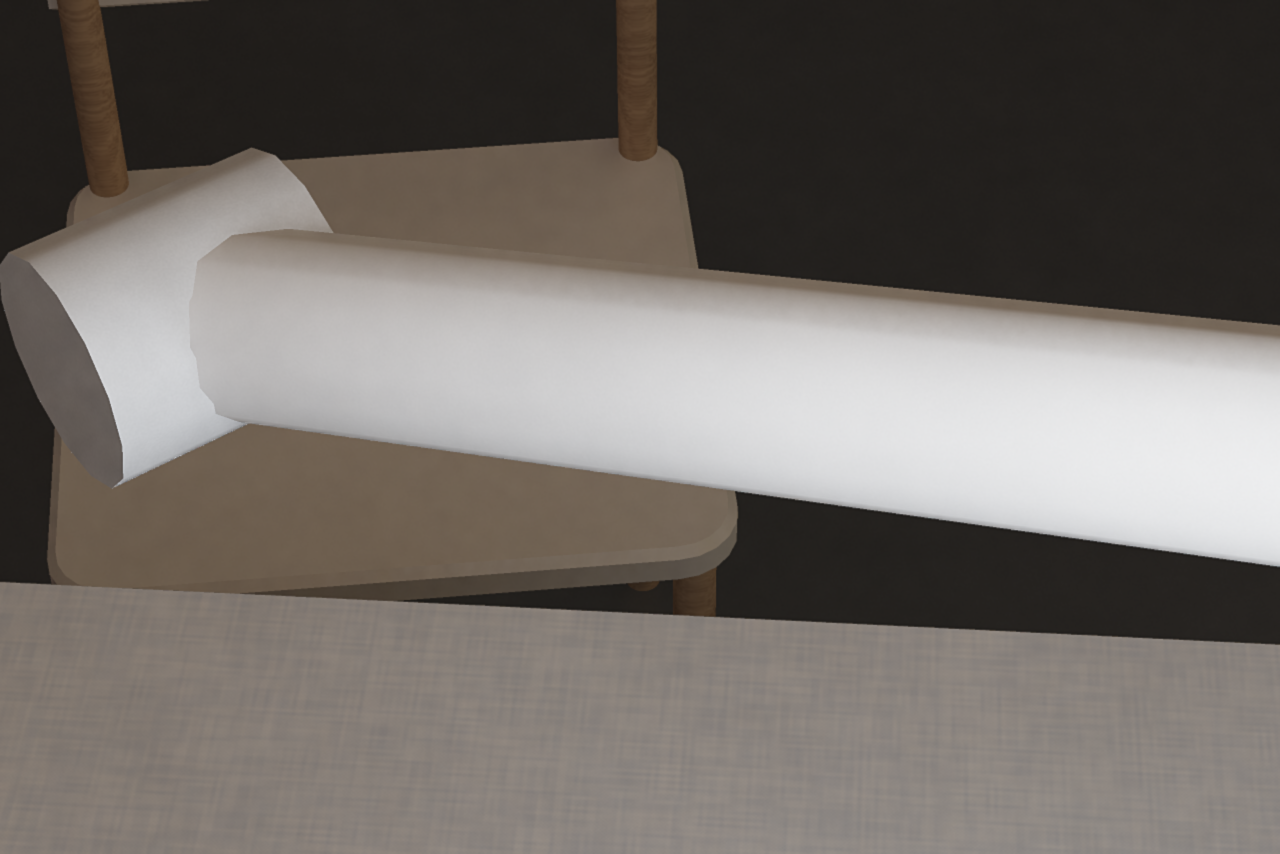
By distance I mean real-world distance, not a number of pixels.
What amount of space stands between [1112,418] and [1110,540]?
3.7cm

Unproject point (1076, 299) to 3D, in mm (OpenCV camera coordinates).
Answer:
(396, -116, 2769)

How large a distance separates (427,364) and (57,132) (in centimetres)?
224.0

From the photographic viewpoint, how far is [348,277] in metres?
0.805

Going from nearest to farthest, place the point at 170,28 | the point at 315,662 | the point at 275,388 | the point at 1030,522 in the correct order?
the point at 1030,522, the point at 275,388, the point at 315,662, the point at 170,28

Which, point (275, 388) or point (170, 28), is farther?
point (170, 28)

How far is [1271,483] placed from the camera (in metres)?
0.672

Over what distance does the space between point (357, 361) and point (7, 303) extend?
0.409 ft

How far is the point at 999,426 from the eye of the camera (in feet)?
2.314

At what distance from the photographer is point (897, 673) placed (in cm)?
141.9

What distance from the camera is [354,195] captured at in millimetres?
2172

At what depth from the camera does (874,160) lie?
2.911 m

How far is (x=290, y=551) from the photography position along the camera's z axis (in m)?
1.926

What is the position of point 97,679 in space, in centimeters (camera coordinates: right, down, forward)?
(-25.3, 11.8, 142.1)

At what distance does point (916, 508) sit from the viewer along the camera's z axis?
73.2 cm

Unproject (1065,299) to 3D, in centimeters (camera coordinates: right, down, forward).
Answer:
(38.6, -11.6, 276.9)

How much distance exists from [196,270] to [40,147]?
2.167 meters

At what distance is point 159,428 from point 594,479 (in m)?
1.144

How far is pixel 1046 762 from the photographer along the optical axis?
1.381 meters

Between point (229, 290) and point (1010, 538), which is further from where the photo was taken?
point (1010, 538)

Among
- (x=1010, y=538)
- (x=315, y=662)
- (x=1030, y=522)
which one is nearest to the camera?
(x=1030, y=522)

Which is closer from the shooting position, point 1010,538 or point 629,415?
point 629,415

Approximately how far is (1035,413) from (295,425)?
22.5 cm
